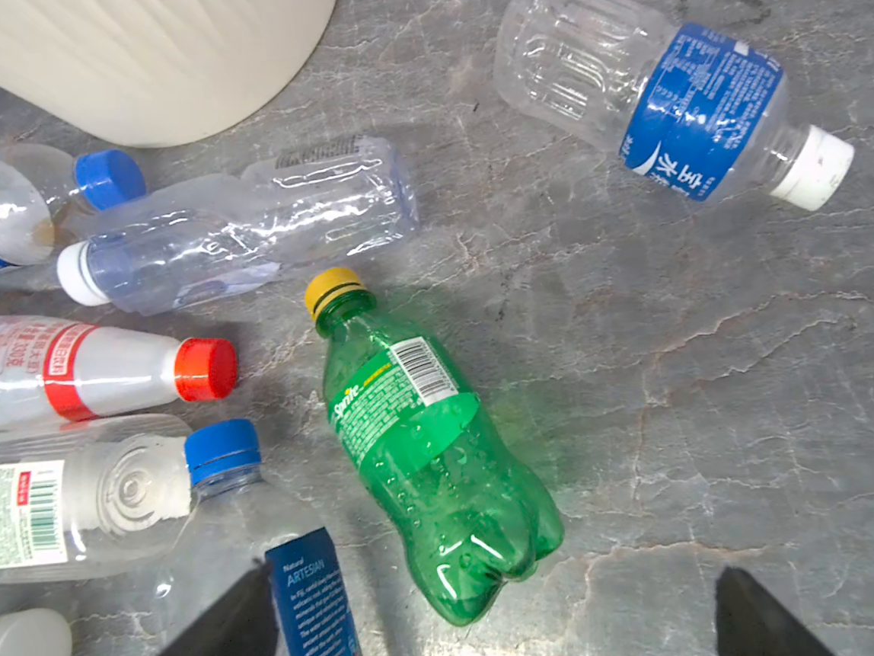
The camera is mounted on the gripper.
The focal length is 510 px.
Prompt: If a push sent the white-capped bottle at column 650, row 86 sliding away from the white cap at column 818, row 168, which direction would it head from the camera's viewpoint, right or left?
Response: left

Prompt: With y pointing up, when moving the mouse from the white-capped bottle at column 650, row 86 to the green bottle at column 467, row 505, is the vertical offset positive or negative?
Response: negative

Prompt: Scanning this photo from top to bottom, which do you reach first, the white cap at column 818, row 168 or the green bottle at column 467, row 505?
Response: the white cap

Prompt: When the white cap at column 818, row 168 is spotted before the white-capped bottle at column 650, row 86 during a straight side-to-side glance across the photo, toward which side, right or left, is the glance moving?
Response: left

